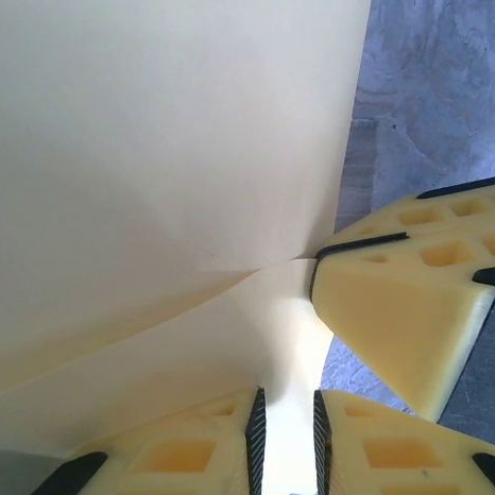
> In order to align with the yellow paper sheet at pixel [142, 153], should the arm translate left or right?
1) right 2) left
2) left
